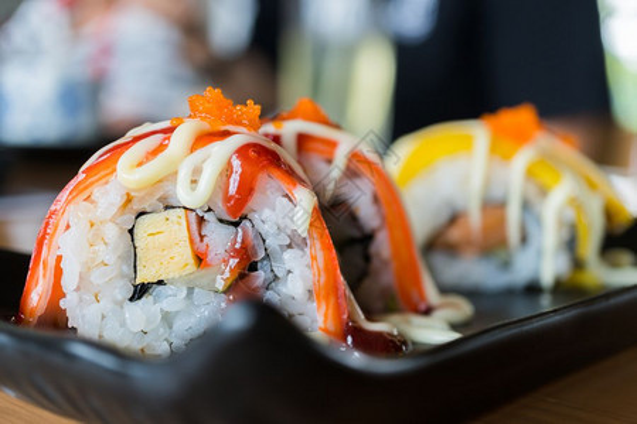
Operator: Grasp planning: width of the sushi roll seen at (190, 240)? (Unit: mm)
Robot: roughly 48 millimeters
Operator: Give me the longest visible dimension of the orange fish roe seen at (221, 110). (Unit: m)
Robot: Somewhere around 0.014 meters.
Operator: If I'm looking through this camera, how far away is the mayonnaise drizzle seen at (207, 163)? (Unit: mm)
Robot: That's 192 millimeters.
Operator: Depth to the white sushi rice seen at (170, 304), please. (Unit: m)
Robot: 0.197 meters.
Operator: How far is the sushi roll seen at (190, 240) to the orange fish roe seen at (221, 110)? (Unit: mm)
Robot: ~23 millimeters
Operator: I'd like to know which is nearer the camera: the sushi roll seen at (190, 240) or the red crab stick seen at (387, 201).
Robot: The sushi roll sits closer.
